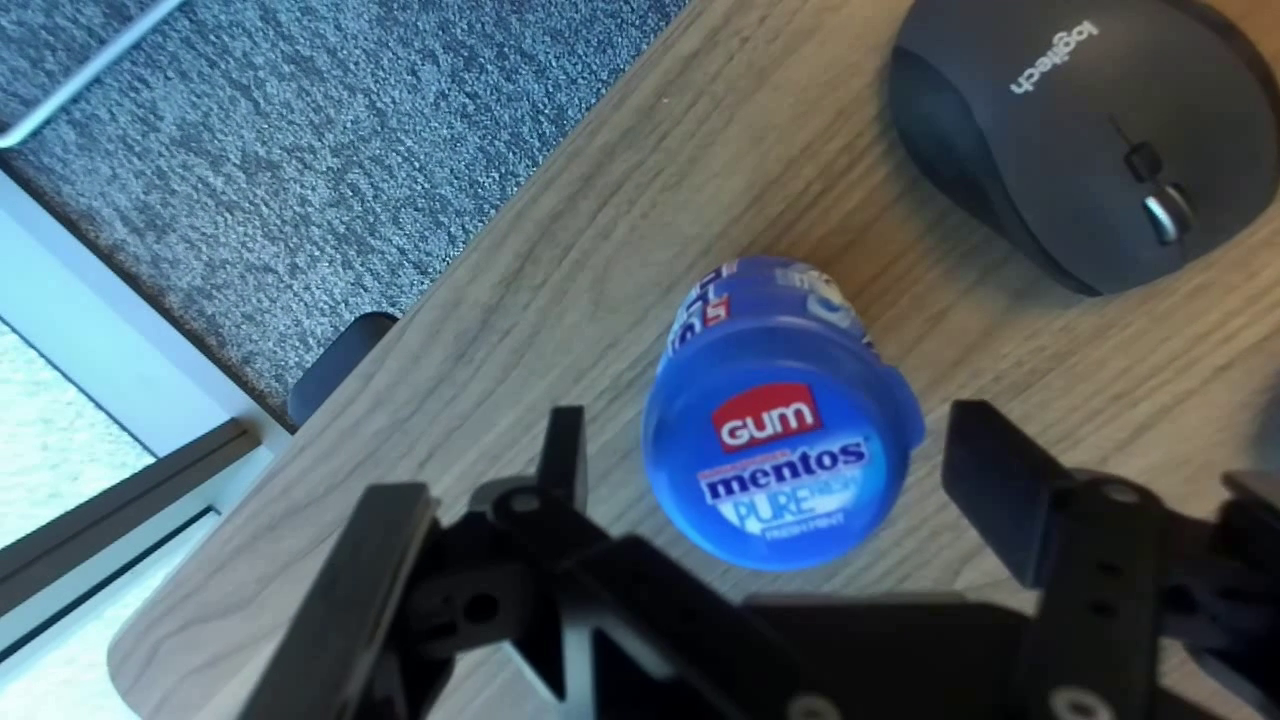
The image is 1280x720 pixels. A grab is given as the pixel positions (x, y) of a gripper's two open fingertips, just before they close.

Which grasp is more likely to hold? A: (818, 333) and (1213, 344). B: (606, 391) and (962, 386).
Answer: B

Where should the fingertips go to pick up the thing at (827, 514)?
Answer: [[610, 404], [958, 408]]

